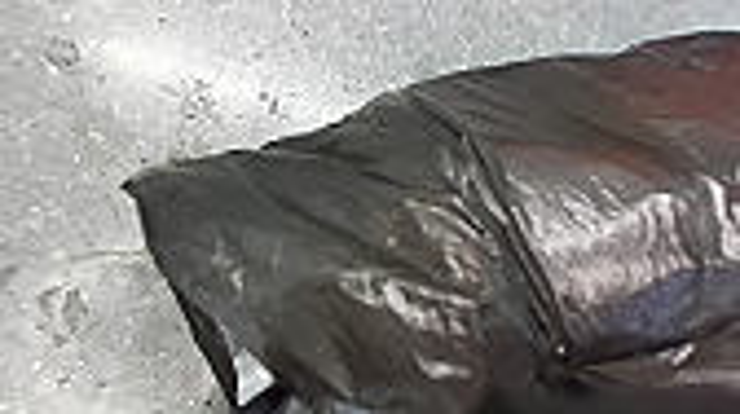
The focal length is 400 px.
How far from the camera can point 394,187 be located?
121 millimetres

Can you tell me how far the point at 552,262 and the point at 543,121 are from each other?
49 mm

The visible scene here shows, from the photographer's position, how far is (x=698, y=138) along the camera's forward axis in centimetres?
12.3

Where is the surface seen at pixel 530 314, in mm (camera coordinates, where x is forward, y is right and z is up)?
(112, 45, -30)

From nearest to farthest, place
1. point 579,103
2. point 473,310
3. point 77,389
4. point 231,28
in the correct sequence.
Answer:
point 473,310, point 579,103, point 77,389, point 231,28

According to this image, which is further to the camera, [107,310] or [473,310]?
[107,310]

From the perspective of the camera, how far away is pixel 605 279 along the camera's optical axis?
0.366ft

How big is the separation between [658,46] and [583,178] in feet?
0.325

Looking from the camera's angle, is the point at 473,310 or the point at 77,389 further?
the point at 77,389

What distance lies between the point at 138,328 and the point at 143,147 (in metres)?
0.103

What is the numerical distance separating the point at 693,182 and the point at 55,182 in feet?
0.922

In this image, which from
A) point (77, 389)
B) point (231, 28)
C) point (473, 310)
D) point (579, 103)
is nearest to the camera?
point (473, 310)

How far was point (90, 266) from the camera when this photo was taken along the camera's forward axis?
21.6 cm

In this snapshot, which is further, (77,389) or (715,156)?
(77,389)

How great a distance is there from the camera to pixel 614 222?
4.43 inches

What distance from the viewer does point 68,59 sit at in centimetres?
22.4

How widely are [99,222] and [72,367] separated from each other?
7.7 cm

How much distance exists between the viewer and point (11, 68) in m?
0.213

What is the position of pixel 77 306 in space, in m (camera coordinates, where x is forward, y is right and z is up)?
(0.212, -0.155, -0.053)

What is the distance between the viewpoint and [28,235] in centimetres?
20.7

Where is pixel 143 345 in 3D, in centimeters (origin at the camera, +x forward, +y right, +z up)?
(22.1, -12.5, -7.7)

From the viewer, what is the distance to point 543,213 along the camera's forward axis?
4.42 inches
